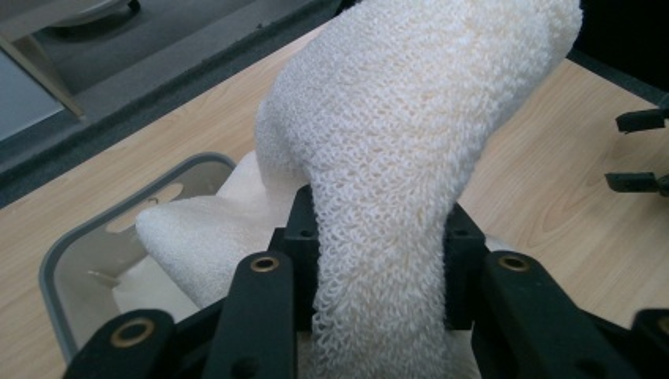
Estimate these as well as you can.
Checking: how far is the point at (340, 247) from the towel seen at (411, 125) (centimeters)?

3.4

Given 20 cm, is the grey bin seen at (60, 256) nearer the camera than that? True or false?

False

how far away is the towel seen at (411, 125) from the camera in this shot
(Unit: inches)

3.2

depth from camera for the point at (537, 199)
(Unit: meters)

0.404

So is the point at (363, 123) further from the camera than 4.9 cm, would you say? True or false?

True

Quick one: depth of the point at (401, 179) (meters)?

0.081

